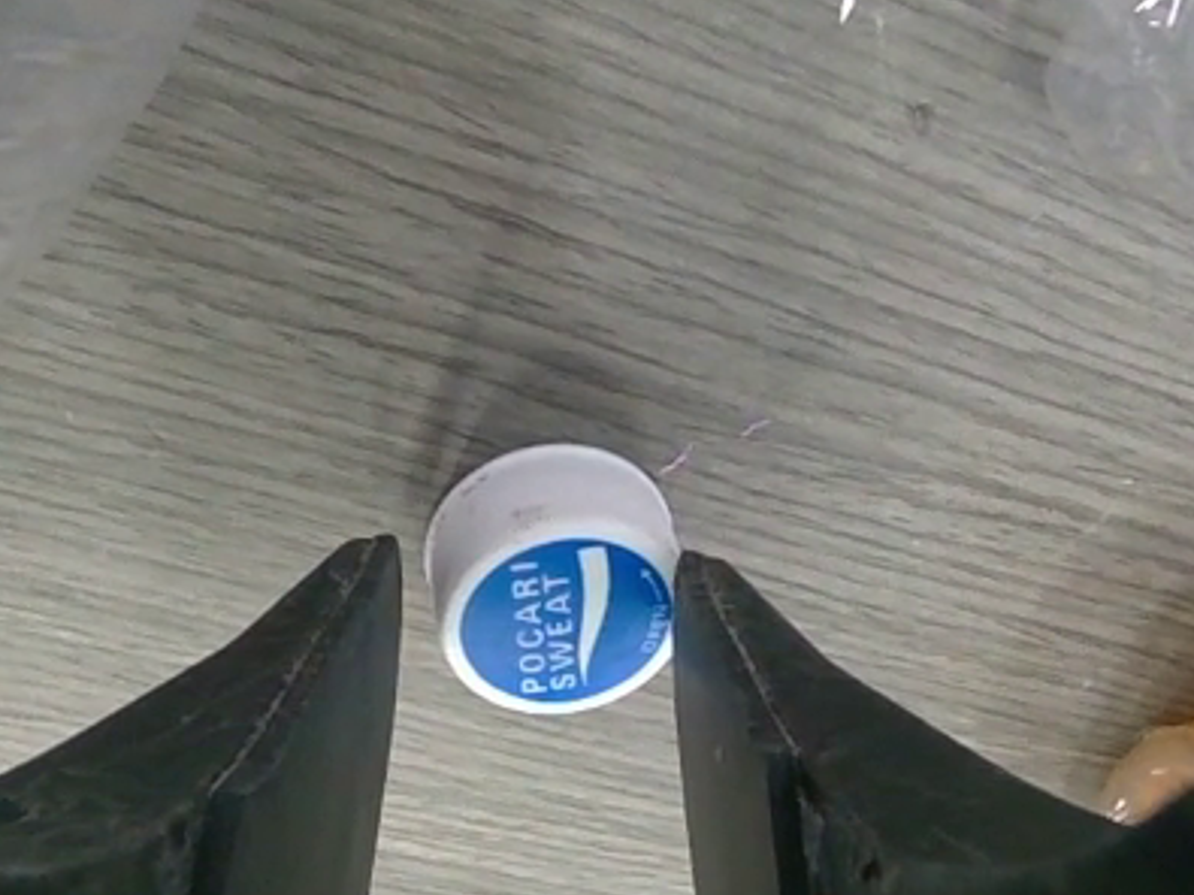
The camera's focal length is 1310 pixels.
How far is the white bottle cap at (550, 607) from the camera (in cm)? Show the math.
Physical size ≈ 3.0 cm
Opposite edges: (550, 445), (550, 712)
Apparent size = 712 − 445 = 267 px
Distance = focal length × physical size ÷ apparent size = 1310 × 3.0 ÷ 267 = 14.7 cm
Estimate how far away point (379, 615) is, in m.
0.14
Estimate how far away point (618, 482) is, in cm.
14.9
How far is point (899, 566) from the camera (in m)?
0.17
